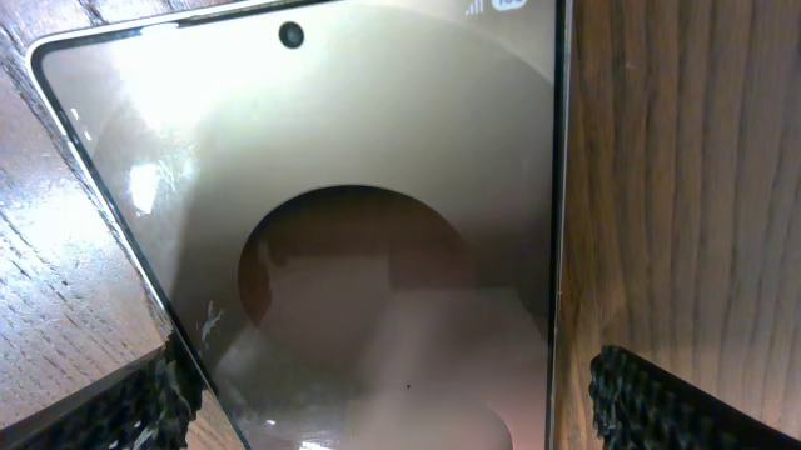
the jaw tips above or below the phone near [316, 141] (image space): below
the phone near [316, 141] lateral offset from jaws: 1.3 centimetres to the left
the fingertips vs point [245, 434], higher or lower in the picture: higher
